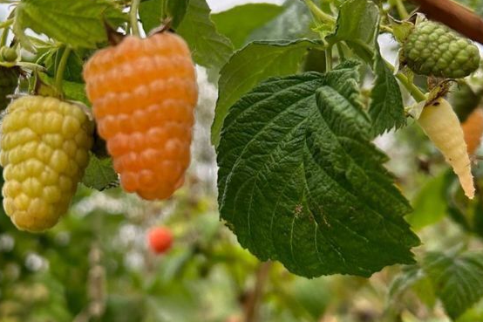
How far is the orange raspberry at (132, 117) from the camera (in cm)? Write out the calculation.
Edges: (154, 33), (154, 201)
Real size ~ 2.7 cm
Size in the image = 201 - 33 = 168 px
Focal length ~ 650 px
Distance = focal length * real size / size in the image = 650 * 2.7 / 168 = 10.4 cm
